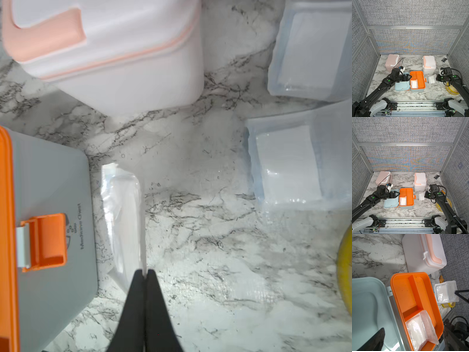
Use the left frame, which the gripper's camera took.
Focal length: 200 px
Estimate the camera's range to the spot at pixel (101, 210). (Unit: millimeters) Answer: 281
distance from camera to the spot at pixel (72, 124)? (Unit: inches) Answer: 11.8
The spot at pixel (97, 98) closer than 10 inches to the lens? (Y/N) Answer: Y
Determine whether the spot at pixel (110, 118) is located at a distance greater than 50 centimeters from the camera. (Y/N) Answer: N
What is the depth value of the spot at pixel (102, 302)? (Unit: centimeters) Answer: 27.5
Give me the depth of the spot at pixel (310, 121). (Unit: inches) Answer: 9.4
